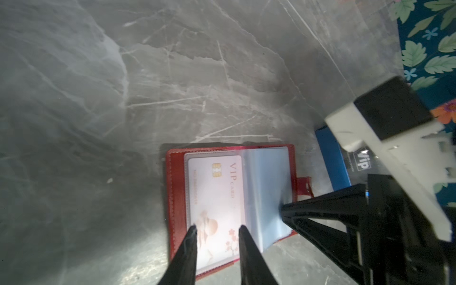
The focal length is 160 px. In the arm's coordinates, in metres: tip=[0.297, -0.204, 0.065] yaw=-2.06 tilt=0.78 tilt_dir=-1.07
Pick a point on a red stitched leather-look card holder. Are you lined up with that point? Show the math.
Red stitched leather-look card holder: at (176, 197)
Spot straight below the gripper: (195, 213)
Error right in the picture ≈ -0.016 m
Error up in the picture ≈ 0.014 m
Picture right, in the arm's axes = (cos(yaw), sin(yaw)) = (cos(-2.06), sin(-2.06)) = (-0.470, -0.883)
Picture up, in the arm's axes = (-sin(yaw), cos(yaw)) = (0.883, -0.470)
Move = error right × picture right + error up × picture up = -0.016 × (-0.470, -0.883) + 0.014 × (0.883, -0.470) = (0.020, 0.008) m
Goal = tip + move = (0.297, -0.204) + (0.020, 0.008) = (0.317, -0.196) m
Distance to move = √(0.020² + 0.008²) = 0.022 m
Lined up (within 0.02 m)? 0.022 ≥ 0.02, so no
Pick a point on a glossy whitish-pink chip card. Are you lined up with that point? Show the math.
Glossy whitish-pink chip card: at (214, 192)
Spot straight below the gripper: (195, 213)
Error right in the picture ≈ 0.018 m
Error up in the picture ≈ 0.015 m
Picture right, in the arm's axes = (cos(yaw), sin(yaw)) = (cos(-2.06), sin(-2.06)) = (-0.470, -0.883)
Picture up, in the arm's axes = (-sin(yaw), cos(yaw)) = (0.883, -0.470)
Move = error right × picture right + error up × picture up = 0.018 × (-0.470, -0.883) + 0.015 × (0.883, -0.470) = (0.005, -0.023) m
Goal = tip + move = (0.297, -0.204) + (0.005, -0.023) = (0.302, -0.227) m
Distance to move = √(0.005² + (-0.023)²) = 0.024 m
Lined up (within 0.02 m)? 0.024 ≥ 0.02, so no
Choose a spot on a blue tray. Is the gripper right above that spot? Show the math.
Blue tray: at (331, 158)
Spot straight below the gripper: (195, 213)
Error right in the picture ≈ 0.203 m
Error up in the picture ≈ 0.049 m
Picture right, in the arm's axes = (cos(yaw), sin(yaw)) = (cos(-2.06), sin(-2.06)) = (-0.470, -0.883)
Picture up, in the arm's axes = (-sin(yaw), cos(yaw)) = (0.883, -0.470)
Move = error right × picture right + error up × picture up = 0.203 × (-0.470, -0.883) + 0.049 × (0.883, -0.470) = (-0.052, -0.202) m
Goal = tip + move = (0.297, -0.204) + (-0.052, -0.202) = (0.245, -0.406) m
Distance to move = √((-0.052)² + (-0.202)²) = 0.209 m
Lined up (within 0.02 m)? 0.209 ≥ 0.02, so no
